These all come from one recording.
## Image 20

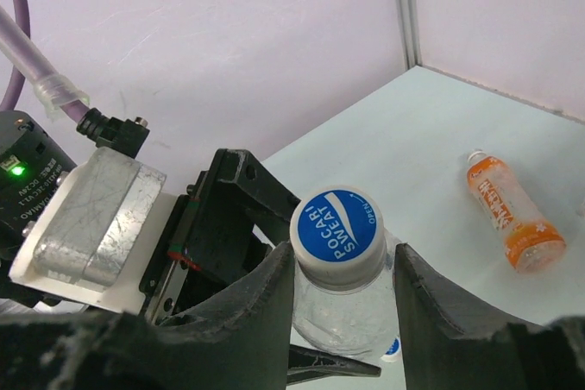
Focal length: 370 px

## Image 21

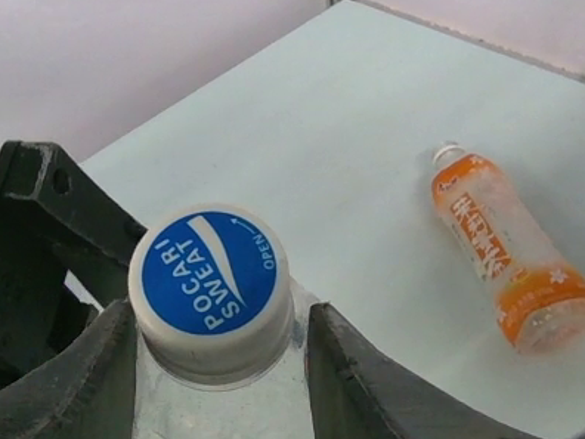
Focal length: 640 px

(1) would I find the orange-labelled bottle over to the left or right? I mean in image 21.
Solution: Right.
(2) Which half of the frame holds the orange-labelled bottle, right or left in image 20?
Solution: Right.
